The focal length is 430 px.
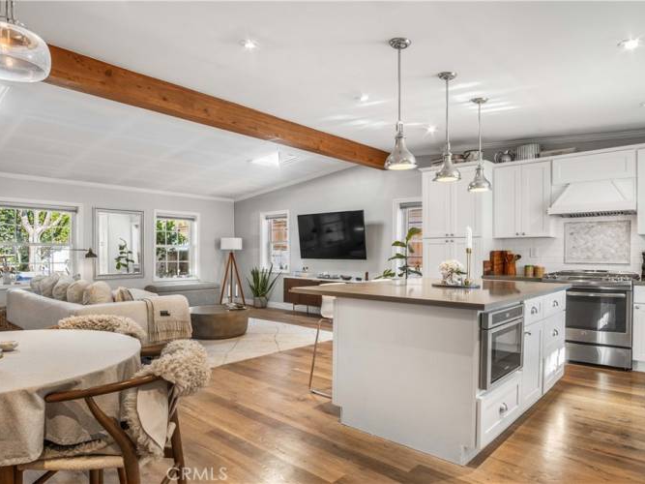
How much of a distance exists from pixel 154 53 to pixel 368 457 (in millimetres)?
3125

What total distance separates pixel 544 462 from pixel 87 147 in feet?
20.1

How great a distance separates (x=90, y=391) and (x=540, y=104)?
4.41m

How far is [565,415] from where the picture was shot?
316 centimetres

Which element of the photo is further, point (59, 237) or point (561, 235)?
point (59, 237)

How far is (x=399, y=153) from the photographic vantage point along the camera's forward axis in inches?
118

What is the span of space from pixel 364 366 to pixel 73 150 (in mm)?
5245

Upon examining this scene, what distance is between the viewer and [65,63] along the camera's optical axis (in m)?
3.08

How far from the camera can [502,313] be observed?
2.57 metres

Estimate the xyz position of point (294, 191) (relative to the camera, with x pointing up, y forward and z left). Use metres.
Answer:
(1.02, 8.53, 0.57)

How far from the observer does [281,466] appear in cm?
236

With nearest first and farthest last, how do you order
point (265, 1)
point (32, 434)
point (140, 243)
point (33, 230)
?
point (32, 434), point (265, 1), point (33, 230), point (140, 243)

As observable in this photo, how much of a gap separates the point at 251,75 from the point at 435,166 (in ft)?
10.3

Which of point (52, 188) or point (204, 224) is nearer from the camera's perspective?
point (52, 188)

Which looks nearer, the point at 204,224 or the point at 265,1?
the point at 265,1

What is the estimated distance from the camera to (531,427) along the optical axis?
2.95m

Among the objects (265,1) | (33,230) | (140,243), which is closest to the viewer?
(265,1)

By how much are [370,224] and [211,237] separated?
12.2ft

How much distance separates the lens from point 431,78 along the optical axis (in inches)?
142

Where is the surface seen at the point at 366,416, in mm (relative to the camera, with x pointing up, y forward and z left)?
(-1143, 2810, -283)

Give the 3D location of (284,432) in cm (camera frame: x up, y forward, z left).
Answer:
(-125, 280, 25)

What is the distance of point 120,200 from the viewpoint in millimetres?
7758

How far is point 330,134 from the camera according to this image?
5.47 metres
